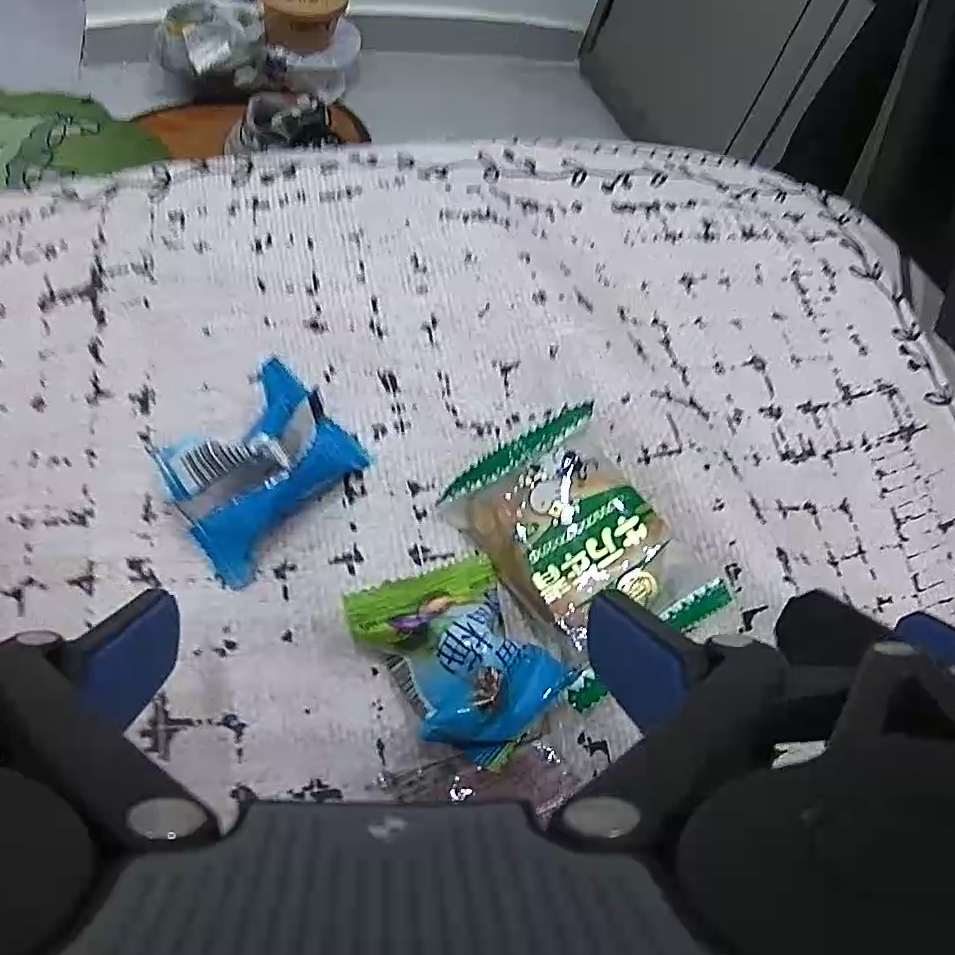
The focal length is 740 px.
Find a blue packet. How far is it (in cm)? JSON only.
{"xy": [239, 493], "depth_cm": 20.4}
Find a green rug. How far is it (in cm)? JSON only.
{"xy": [22, 140], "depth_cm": 95.2}
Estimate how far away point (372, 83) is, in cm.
115.5
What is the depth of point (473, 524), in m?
0.22
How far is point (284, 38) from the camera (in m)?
1.01
